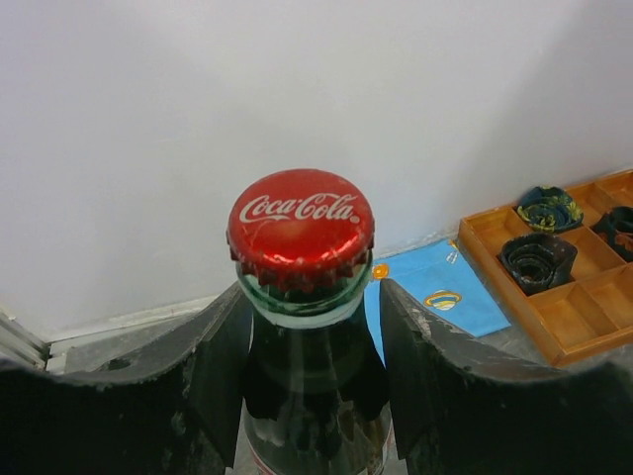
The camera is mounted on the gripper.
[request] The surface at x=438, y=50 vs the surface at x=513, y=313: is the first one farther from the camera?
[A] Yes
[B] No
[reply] B
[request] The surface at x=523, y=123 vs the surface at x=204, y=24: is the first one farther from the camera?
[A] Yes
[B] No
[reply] A
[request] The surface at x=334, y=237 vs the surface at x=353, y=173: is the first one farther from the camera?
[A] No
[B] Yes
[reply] A
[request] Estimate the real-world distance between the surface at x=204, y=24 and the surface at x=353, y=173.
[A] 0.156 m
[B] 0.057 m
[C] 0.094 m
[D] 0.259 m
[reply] D
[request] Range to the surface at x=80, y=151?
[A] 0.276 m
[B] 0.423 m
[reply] B
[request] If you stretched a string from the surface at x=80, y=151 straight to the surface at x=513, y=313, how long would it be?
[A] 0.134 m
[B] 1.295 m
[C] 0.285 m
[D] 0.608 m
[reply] D
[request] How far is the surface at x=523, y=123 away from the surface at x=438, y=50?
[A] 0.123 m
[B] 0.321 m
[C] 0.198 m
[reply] C
